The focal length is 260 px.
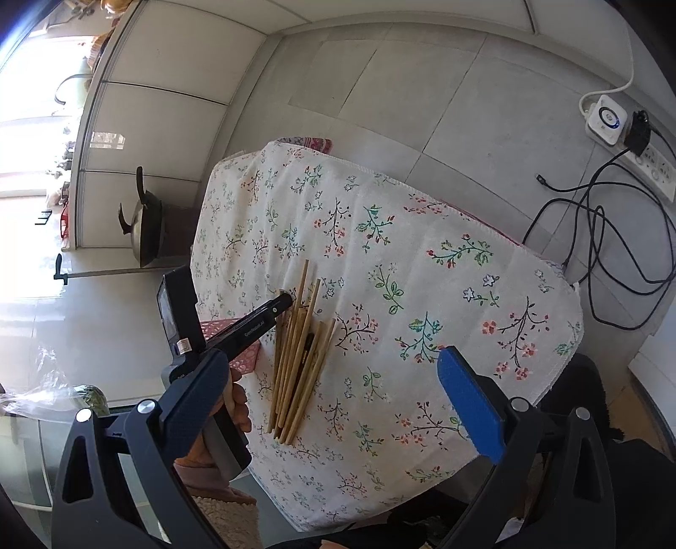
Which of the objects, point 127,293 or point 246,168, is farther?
point 127,293

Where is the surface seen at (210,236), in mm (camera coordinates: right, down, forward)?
(-259, -91, 500)

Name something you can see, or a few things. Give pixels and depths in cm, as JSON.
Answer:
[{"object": "tabletop", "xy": [423, 296], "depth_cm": 20.3}]

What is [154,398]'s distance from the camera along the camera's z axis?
517 mm

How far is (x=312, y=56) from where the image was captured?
687mm

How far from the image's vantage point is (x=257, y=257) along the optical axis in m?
0.376

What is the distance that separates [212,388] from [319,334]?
19.8 centimetres

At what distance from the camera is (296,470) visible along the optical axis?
0.336 meters

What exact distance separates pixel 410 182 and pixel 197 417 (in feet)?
1.709

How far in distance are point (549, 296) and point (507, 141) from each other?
0.362m

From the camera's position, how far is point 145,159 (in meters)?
0.848

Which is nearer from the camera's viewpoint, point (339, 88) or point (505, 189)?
point (505, 189)

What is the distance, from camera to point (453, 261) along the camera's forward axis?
0.182m

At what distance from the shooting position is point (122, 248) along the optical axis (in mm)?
1013

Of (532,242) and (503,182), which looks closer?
(532,242)

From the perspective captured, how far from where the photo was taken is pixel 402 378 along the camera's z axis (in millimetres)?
214

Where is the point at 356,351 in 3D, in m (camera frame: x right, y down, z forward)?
(0.023, 0.072, 0.255)

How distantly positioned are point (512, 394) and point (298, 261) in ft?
0.850
